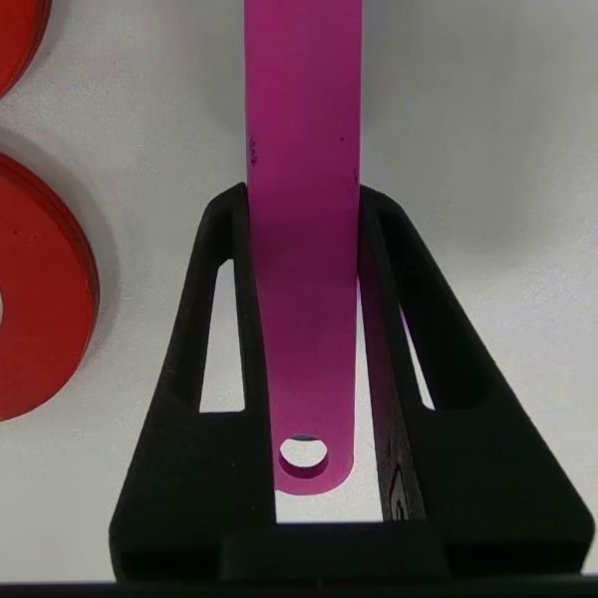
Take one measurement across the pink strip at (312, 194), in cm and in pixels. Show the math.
Actual size ≈ 1.9 cm
Edge pixels: (247, 194), (359, 194)
Size in pixels = 359 - 247 = 112 px
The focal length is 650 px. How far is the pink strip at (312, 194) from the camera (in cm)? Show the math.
Distance = focal length · actual size / size in pixels = 650 · 1.9 / 112 = 11.0 cm
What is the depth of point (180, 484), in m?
0.07
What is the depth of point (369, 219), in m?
0.11
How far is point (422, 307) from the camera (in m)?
0.10
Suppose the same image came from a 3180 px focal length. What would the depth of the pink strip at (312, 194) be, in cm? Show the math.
Distance = focal length · actual size / size in pixels = 3180 · 1.9 / 112 = 53.9 cm
